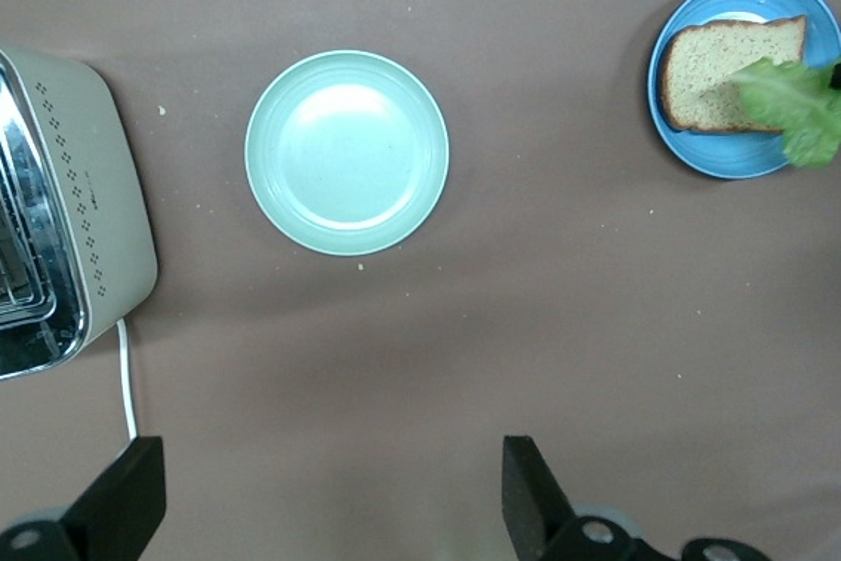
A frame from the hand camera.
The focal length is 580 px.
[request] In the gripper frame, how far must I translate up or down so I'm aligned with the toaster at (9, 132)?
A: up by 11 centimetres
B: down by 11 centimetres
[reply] A: up by 11 centimetres
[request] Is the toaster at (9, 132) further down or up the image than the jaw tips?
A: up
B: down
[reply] A: up
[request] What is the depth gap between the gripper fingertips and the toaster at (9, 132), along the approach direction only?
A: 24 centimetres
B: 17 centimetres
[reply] A: 24 centimetres
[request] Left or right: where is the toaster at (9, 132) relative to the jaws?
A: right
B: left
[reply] B: left
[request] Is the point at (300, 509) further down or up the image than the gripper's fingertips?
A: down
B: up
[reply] A: down
